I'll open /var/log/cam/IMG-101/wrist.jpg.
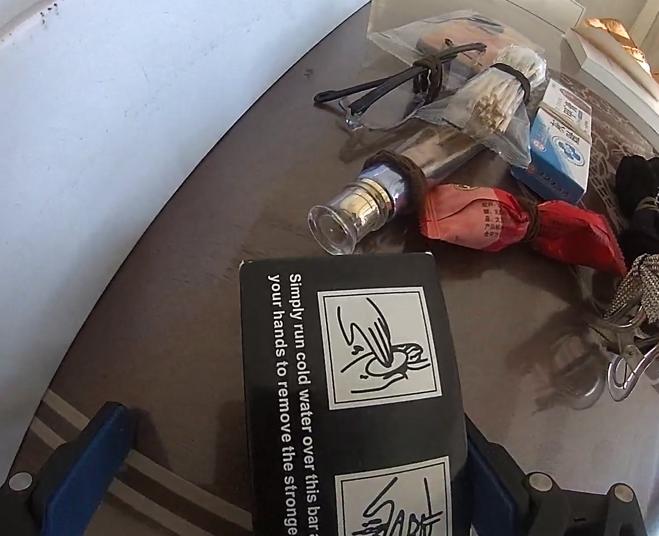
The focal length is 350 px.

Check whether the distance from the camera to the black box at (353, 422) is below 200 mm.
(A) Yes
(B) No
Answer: A
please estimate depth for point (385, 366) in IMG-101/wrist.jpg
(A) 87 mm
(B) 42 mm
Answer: A
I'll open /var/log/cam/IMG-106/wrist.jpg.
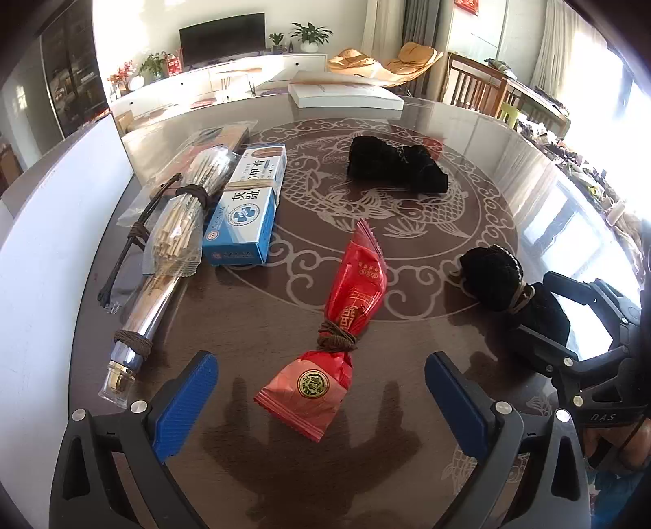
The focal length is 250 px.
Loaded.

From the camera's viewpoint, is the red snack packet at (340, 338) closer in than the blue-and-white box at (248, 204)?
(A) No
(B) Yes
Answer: B
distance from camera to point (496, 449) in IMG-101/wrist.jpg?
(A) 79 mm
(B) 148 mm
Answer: A
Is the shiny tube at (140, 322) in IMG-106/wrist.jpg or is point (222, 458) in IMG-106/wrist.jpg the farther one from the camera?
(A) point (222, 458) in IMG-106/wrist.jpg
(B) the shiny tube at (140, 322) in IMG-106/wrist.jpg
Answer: B
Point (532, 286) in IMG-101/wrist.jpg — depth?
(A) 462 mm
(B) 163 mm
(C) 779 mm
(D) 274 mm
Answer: B
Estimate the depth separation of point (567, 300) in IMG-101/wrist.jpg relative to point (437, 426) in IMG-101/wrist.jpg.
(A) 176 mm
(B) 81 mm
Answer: B
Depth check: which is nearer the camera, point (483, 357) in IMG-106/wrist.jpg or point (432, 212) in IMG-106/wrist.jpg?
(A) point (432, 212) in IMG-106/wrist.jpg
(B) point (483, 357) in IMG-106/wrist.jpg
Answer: B
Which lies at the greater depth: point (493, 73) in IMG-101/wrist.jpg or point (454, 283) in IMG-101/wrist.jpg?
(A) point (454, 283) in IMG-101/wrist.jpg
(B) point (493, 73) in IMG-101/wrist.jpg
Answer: B
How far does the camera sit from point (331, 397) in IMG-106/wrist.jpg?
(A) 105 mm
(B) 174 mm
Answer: A
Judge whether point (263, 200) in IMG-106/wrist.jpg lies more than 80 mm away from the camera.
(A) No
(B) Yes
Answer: B
